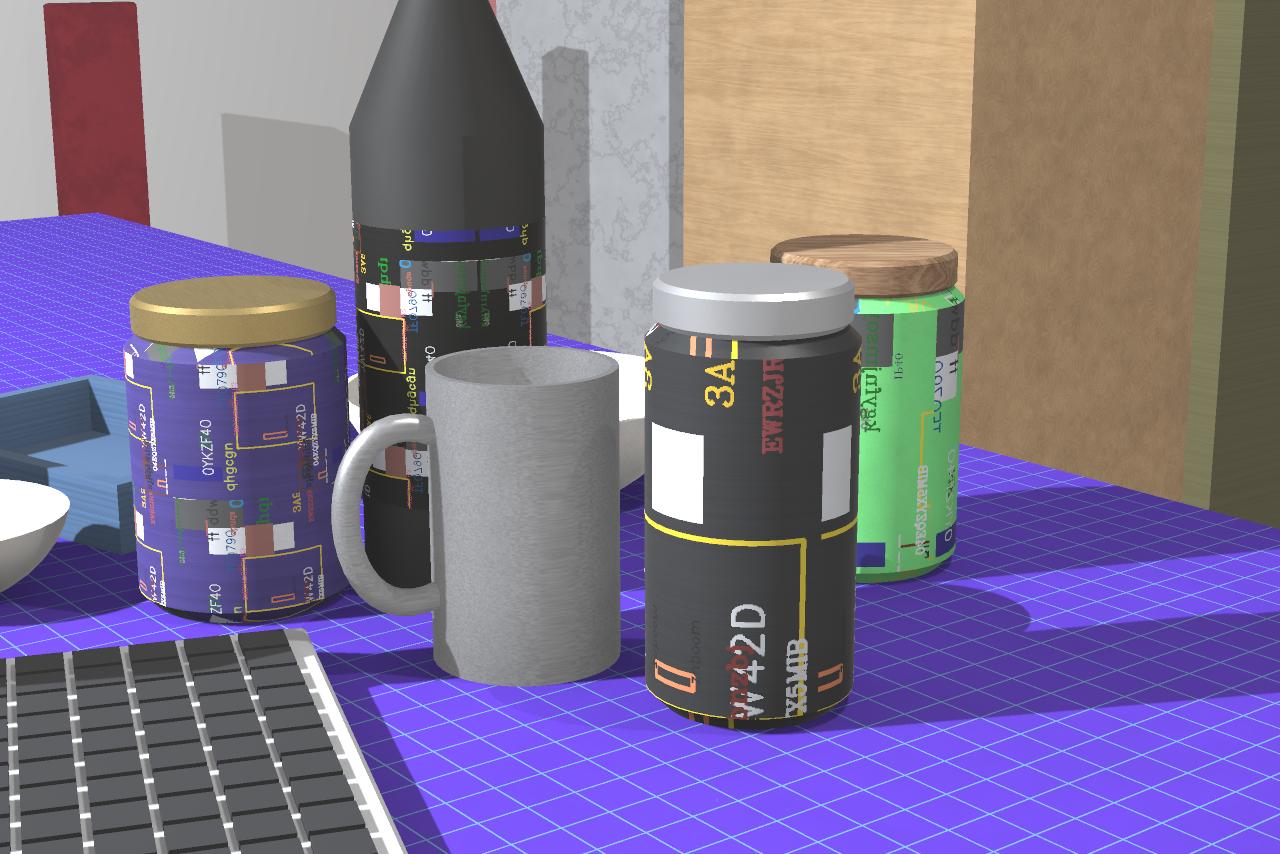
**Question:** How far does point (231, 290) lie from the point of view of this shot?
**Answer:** Roughly 77cm

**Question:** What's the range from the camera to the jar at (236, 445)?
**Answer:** Roughly 74cm

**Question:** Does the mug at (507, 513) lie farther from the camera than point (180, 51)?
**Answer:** No

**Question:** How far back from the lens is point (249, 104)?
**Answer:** Roughly 423cm

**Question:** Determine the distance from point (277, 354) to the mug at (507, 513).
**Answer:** Roughly 12cm

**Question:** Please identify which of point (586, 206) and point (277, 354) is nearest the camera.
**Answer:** Point (277, 354)

